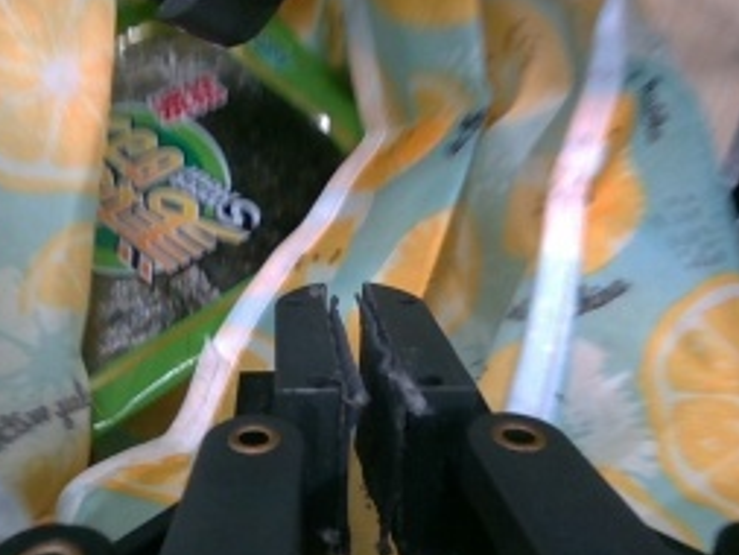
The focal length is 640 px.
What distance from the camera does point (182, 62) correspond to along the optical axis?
176mm

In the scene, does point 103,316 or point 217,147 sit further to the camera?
point 217,147

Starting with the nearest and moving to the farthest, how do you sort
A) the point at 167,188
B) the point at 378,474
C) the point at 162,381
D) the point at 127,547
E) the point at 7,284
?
1. the point at 127,547
2. the point at 378,474
3. the point at 7,284
4. the point at 162,381
5. the point at 167,188

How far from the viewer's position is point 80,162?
12.5 centimetres

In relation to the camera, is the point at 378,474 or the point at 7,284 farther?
the point at 7,284

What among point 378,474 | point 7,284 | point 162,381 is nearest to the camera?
point 378,474

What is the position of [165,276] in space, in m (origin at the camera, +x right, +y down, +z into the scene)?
(-0.049, 0.000, 0.147)

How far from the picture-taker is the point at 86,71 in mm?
130

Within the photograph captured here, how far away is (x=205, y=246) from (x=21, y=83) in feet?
0.178

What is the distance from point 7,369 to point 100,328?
0.027 metres

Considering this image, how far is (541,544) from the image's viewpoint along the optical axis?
5.6 cm

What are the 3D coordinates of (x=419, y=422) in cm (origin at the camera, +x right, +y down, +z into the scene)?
(0.5, 1.7, 7.4)

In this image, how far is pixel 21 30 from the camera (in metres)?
0.124

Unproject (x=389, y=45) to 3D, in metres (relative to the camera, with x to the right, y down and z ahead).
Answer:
(0.005, -0.060, 0.166)

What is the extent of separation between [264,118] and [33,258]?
3.18 inches

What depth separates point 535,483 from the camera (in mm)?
64

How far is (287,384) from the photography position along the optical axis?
77mm

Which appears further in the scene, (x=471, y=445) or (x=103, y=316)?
(x=103, y=316)

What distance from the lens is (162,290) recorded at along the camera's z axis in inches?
5.72

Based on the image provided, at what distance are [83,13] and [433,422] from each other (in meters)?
0.117

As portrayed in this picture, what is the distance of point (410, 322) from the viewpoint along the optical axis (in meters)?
0.091

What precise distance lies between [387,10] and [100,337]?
4.23 inches

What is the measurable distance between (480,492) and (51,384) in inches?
3.46
